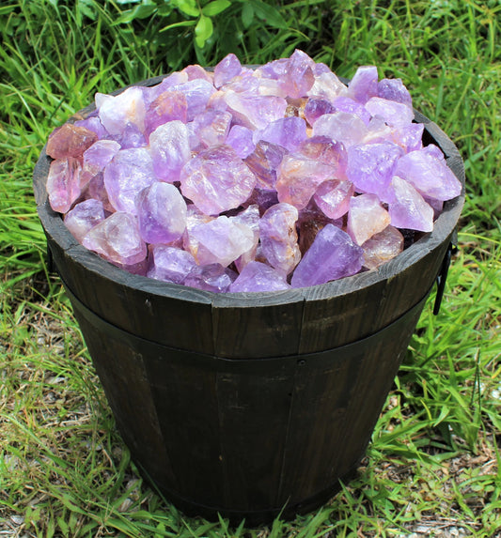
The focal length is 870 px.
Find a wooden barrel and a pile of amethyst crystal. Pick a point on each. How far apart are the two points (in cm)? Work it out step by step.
Wooden barrel: at (248, 366), depth ≈ 57.0 cm
Pile of amethyst crystal: at (249, 175), depth ≈ 60.8 cm
Difference across the image ≈ 12.9 cm
Depth difference = 60.8 − 57.0 = 3.8 cm
Total distance = √(difference across the image² + depth difference²) = √(12.9² + 3.8²) = 13.4 cm
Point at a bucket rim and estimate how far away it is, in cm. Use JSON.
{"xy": [255, 299], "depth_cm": 53.7}
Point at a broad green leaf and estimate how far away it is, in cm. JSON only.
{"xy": [203, 30], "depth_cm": 91.1}
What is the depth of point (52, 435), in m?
0.787
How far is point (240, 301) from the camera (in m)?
0.535
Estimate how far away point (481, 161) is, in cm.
105.7
